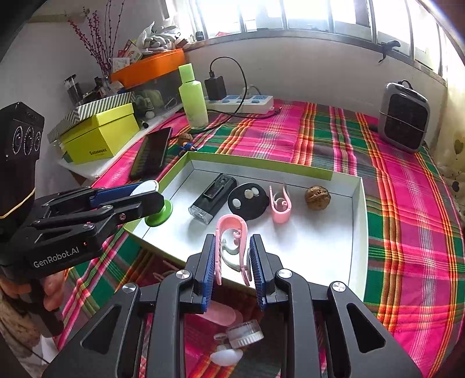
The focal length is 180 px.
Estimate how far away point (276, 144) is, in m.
0.290
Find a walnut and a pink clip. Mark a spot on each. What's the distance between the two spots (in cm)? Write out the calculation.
Walnut: at (317, 196), depth ~ 17.6 cm
Pink clip: at (280, 203), depth ~ 19.3 cm
Offset across the image ~ 3.9 cm
Depth offset = 19.3 - 17.6 = 1.7 cm
Total distance = sqrt(offset across the image**2 + depth offset**2) = sqrt(3.9**2 + 1.7**2) = 4.3 cm
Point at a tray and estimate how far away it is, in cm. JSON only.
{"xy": [323, 246], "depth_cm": 16.0}
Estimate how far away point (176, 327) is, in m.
0.048
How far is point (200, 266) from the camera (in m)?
0.084
